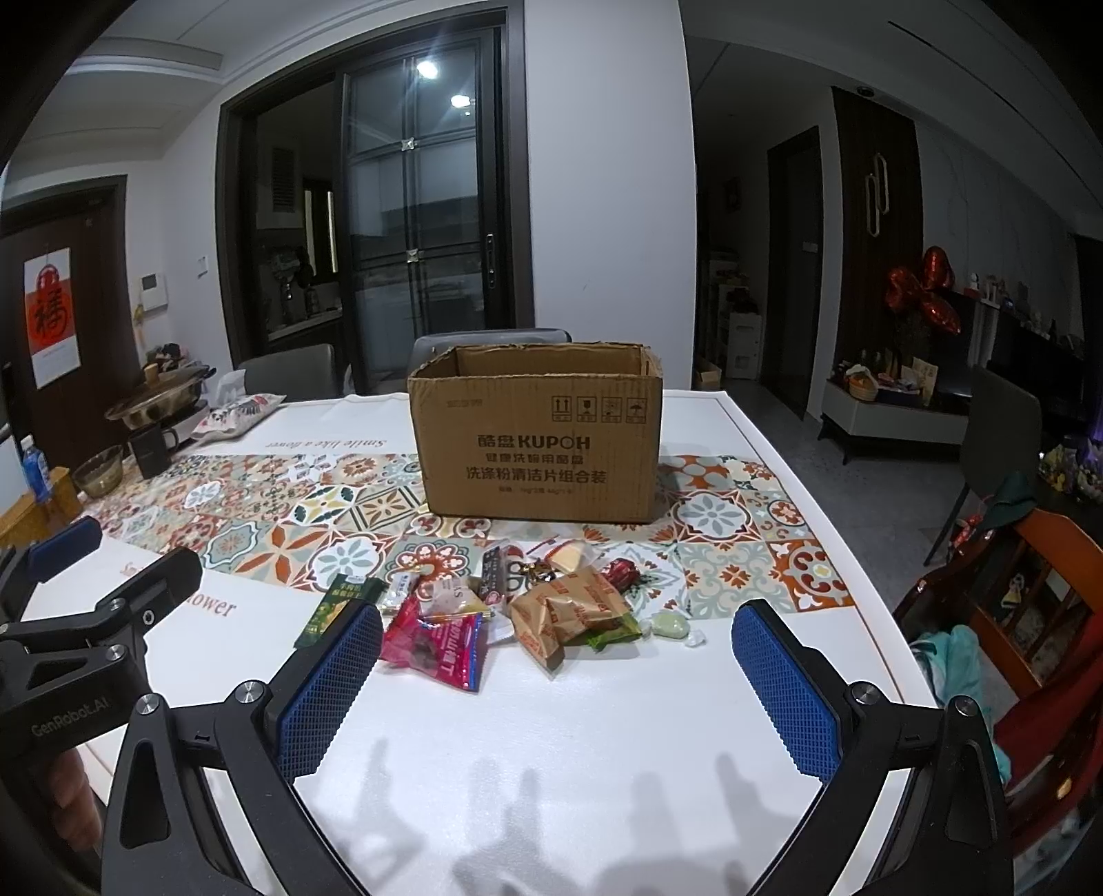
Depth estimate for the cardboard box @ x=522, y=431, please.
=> 37.8 centimetres
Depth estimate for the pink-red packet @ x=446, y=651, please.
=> 25.9 centimetres
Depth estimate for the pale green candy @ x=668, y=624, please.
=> 29.0 centimetres
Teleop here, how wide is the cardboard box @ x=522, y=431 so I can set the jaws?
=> 22.6 centimetres
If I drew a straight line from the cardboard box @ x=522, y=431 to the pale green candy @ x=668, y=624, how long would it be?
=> 20.5 centimetres
